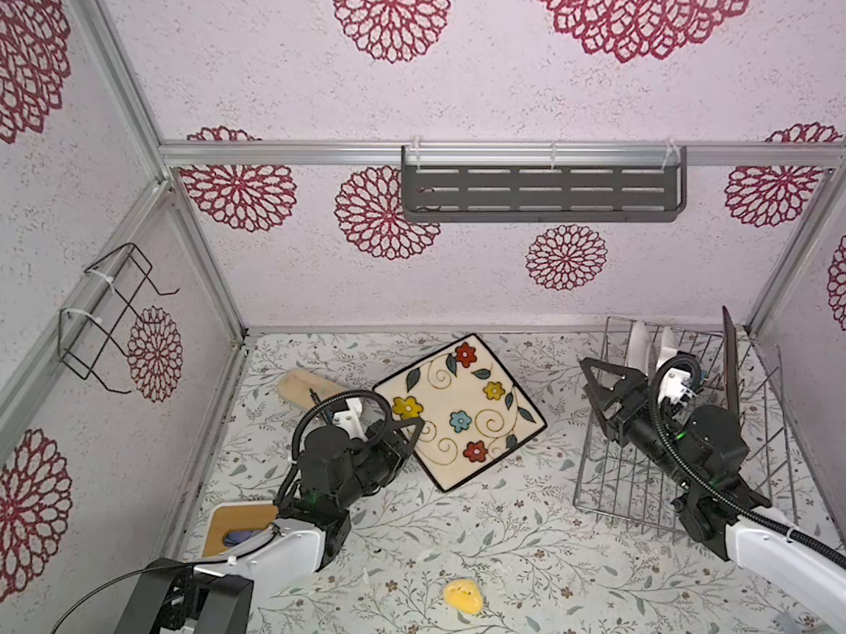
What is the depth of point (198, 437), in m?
1.113
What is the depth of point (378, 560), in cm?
90.5
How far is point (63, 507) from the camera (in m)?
0.754
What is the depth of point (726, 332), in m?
0.949
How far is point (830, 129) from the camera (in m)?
0.933
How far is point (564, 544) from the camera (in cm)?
92.1
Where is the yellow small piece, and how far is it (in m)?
(463, 593), 0.843 m
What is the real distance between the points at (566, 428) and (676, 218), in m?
0.432
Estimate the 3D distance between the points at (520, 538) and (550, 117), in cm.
71.1
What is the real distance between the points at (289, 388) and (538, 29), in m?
0.756
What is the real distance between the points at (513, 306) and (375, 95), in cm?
52.8
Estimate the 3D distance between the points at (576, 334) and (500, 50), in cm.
59.6
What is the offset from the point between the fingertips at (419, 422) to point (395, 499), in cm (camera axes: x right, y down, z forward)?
-5.3, 14.6, 11.1
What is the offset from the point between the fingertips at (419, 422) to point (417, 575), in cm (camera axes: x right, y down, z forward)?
-0.5, 25.2, 2.4
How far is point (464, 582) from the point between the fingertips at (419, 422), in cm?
26.3
